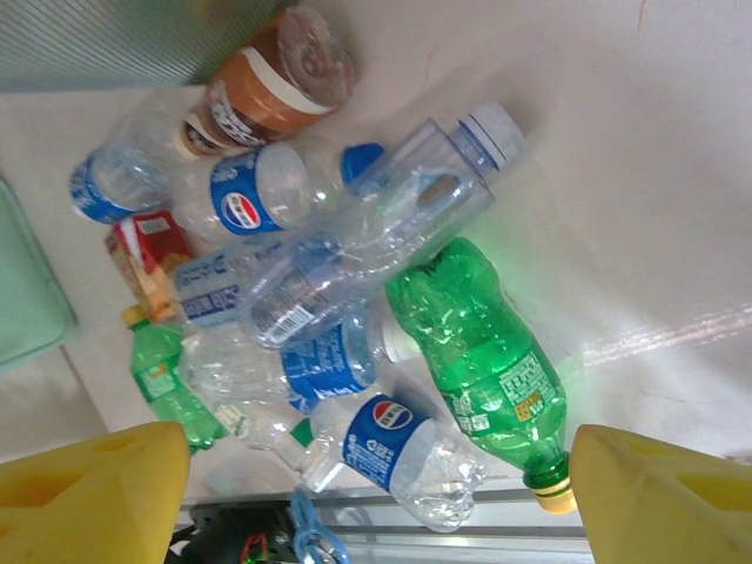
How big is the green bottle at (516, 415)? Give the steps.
Real span ≈ 15.7 cm
Edges: (428, 264), (571, 509)
Span in the image = √((571 − 428)² + (509 − 264)²) = 284 px
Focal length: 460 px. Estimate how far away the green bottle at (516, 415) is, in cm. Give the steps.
Depth = focal length × real span ÷ span in the image = 460 × 15.7 ÷ 284 = 25.4 cm
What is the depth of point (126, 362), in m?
0.587
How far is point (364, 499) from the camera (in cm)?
41.0
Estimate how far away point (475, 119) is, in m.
0.223
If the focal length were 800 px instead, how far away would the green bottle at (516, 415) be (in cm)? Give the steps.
Depth = focal length × real span ÷ span in the image = 800 × 15.7 ÷ 284 = 44.2 cm
